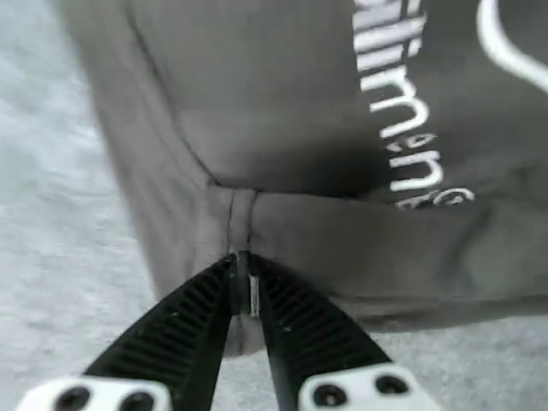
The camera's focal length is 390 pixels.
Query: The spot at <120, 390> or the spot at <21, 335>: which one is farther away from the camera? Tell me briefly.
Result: The spot at <21, 335>, it's more distant.
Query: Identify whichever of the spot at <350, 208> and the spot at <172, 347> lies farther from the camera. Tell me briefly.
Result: The spot at <350, 208>, by depth.
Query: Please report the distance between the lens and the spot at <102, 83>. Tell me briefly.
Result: Approximately 4.7 inches.
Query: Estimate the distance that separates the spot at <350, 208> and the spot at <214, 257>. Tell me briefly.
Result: Approximately 2.0 inches.
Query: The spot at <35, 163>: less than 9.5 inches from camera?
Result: Yes.
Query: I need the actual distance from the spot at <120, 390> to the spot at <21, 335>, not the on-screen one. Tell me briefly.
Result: They're about 5.1 inches apart.
